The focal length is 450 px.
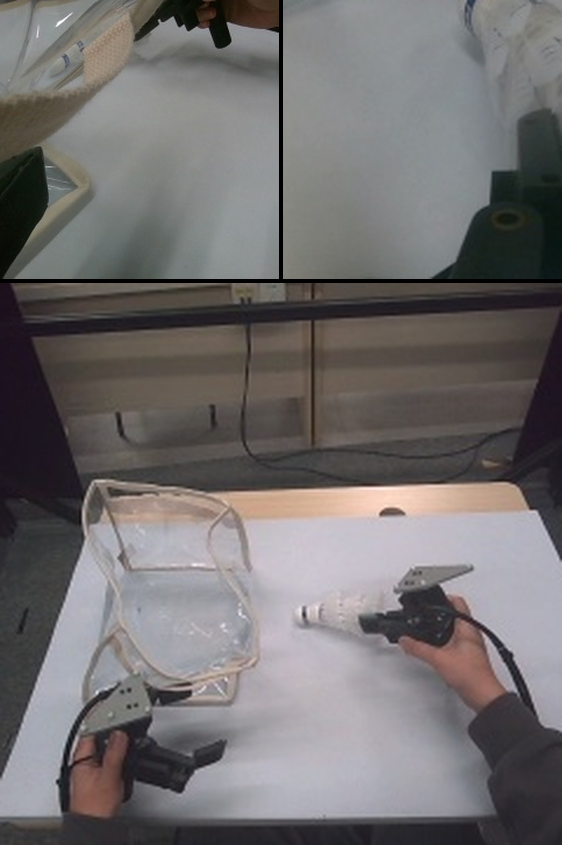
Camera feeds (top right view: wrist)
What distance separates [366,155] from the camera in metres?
0.168

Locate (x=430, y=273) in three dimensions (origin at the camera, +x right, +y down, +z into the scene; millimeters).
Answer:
(3, 38, 132)

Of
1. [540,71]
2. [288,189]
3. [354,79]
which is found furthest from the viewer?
[354,79]

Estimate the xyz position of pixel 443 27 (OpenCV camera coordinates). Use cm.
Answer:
(1.0, -4.9, 19.7)

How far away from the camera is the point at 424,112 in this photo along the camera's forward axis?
0.565 ft

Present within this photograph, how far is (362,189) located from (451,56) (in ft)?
0.213

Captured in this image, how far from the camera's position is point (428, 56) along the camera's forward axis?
18.9 cm

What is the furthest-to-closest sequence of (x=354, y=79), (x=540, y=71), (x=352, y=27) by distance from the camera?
(x=352, y=27) → (x=354, y=79) → (x=540, y=71)

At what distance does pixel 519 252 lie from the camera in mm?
63

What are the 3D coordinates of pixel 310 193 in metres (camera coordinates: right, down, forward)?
(-0.037, 0.018, 0.165)

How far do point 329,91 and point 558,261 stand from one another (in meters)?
0.139

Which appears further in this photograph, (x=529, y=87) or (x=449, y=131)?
(x=449, y=131)

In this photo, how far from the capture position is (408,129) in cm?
17.0

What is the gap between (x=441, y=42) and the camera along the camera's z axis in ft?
0.630

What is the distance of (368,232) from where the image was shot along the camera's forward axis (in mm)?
149

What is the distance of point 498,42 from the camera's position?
0.150m

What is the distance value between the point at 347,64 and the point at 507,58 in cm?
8.1

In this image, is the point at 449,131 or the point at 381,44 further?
the point at 381,44

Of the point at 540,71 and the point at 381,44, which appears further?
the point at 381,44

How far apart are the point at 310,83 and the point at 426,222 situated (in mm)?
87

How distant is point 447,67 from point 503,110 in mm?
47

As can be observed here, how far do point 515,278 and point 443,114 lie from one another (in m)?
0.114

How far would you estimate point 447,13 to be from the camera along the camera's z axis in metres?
0.202
